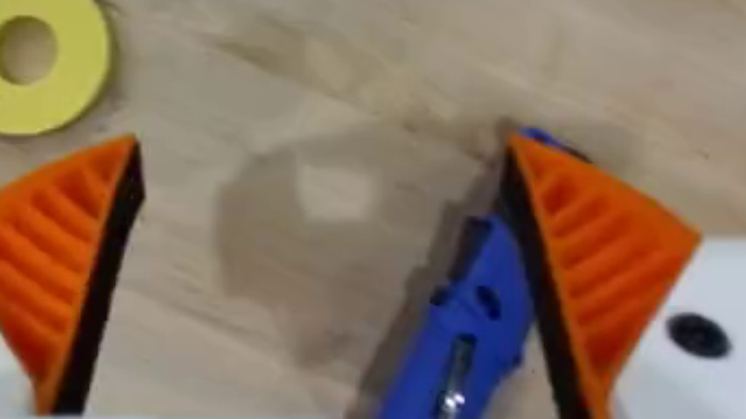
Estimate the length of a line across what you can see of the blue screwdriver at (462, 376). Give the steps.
Physical span ≈ 4.5 cm
Endpoints: (409, 351), (494, 391)
Span in pixels = √((494 - 409)² + (391 - 351)²) = 94 px
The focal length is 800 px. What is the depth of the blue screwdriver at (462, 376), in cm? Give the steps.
Depth = focal length × physical span / span in pixels = 800 × 4.5 / 94 = 38.3 cm
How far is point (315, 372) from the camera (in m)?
0.428
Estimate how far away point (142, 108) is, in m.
0.435
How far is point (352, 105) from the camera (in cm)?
43.8
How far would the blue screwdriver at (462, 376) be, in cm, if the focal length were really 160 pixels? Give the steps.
Depth = focal length × physical span / span in pixels = 160 × 4.5 / 94 = 7.7 cm
